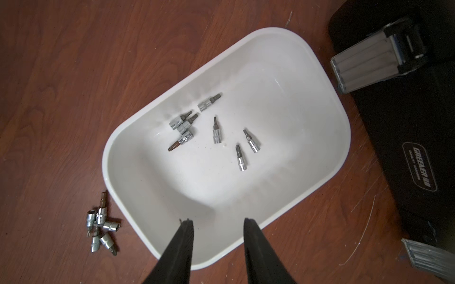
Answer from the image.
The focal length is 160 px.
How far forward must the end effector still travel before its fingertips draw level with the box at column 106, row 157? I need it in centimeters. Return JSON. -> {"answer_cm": 7.3}
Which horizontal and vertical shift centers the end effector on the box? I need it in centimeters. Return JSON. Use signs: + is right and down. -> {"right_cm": -11.6, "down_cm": -0.1}
